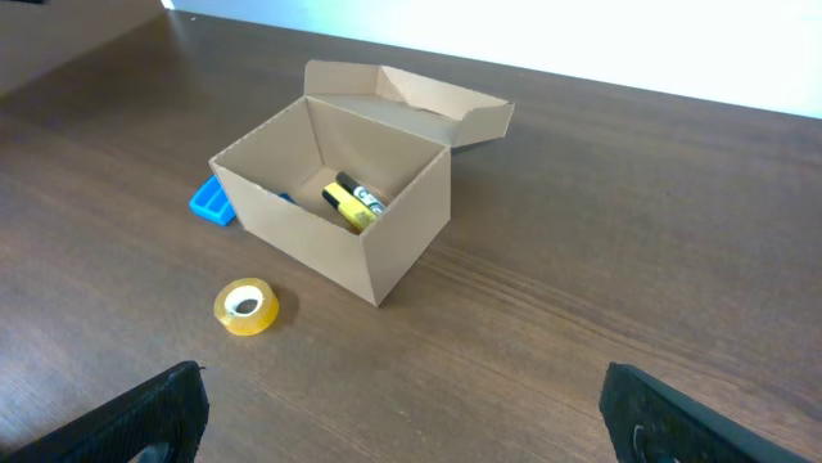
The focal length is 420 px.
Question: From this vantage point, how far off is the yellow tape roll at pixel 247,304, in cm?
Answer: Approximately 40.6 centimetres.

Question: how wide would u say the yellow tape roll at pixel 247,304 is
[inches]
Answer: Approximately 2.1 inches.

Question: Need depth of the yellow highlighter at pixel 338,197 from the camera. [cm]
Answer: Approximately 48.2 centimetres.

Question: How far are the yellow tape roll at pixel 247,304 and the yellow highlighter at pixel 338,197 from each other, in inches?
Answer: Approximately 6.1 inches.

